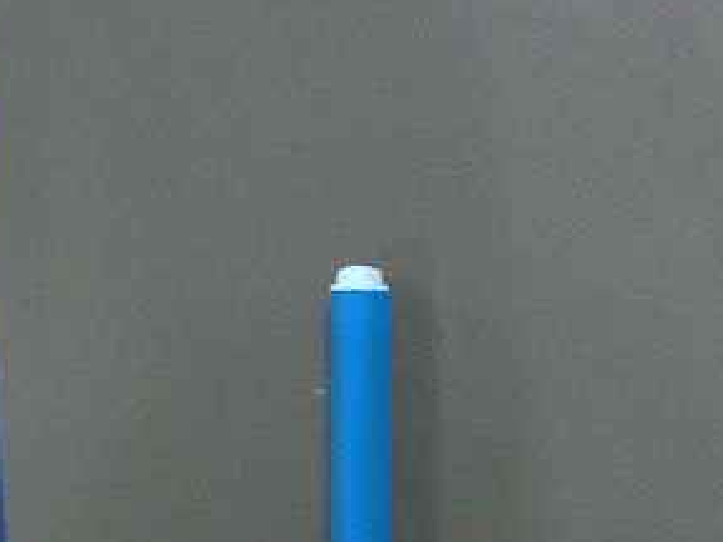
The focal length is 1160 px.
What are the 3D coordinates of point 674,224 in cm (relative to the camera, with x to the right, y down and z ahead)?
(7.9, -1.2, 29.8)

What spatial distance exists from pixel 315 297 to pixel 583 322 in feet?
0.23

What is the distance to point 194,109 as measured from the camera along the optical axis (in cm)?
31.7

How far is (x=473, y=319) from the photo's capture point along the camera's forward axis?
0.30m

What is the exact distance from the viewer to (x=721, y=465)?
293 mm

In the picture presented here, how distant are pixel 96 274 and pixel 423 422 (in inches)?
3.87

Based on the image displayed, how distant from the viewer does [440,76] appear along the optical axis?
1.013ft

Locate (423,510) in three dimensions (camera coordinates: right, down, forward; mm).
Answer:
(16, 62, 302)

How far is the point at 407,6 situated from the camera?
311mm

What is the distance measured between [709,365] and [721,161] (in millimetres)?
51

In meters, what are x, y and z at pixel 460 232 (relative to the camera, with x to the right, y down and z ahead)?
(0.026, -0.010, 0.305)

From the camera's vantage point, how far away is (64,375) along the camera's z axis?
0.32 m

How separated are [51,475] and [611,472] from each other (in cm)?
14.9

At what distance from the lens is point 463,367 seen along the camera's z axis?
0.994 ft

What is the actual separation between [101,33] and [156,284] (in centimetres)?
7.3

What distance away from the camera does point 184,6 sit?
320 millimetres

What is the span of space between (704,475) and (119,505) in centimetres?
15.2

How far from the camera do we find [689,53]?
30.0 centimetres
